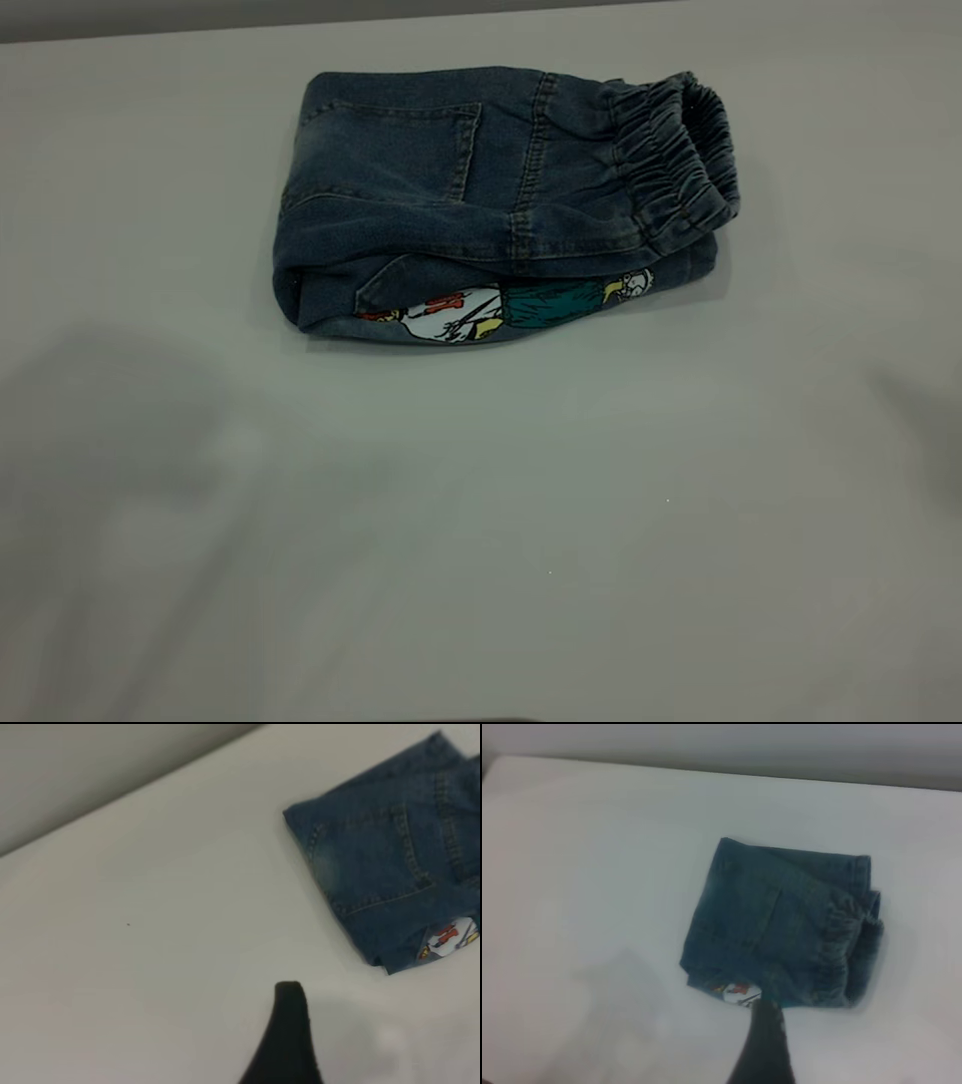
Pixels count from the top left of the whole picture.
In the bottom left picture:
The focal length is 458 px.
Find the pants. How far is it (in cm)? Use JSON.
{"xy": [390, 873], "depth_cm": 53.1}
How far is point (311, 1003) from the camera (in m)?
0.52
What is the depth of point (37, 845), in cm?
63.6
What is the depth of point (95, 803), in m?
0.68
